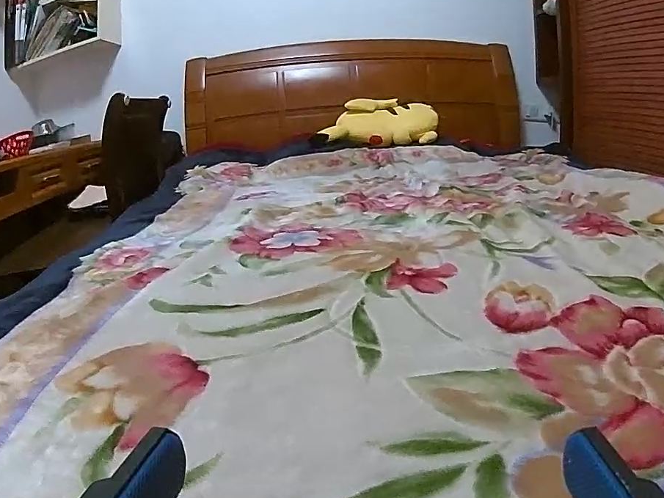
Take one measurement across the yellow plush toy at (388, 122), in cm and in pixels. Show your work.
Real size ≈ 37.1 cm
Opposite edges: (334, 122), (439, 122)
Apparent size = 439 − 334 = 105 px
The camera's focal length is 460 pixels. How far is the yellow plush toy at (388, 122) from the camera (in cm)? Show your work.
Distance = focal length × real size ÷ apparent size = 460 × 37.1 ÷ 105 = 162.5 cm
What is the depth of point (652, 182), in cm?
80.4
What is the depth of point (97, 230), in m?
1.100
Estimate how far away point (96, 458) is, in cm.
23.4
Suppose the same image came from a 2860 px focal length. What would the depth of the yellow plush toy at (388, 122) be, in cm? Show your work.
Distance = focal length × real size ÷ apparent size = 2860 × 37.1 ÷ 105 = 1010.5 cm
